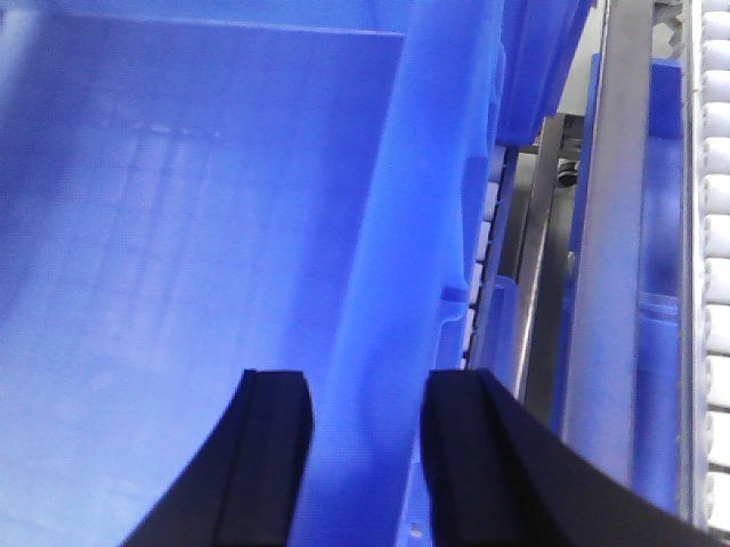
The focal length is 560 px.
How far apart, point to point, are the point at (x=234, y=201) and the point at (x=371, y=89)? Give it in centimeters. Just the number.
9.2
Find the distance between the point at (x=371, y=89) and the camera. Give it in centimeters. Just the number.
29.5
depth of the point at (x=387, y=372)
Give it in centimeters. Just the number.
12.0
From this vantage point, how far off is the point at (x=234, y=201)? Give it in centimeters. Just the number.
28.7
Is the distance from the camera to the point at (x=440, y=272) smaller than the distance from the camera to the point at (x=216, y=294)? Return a boolean.
true
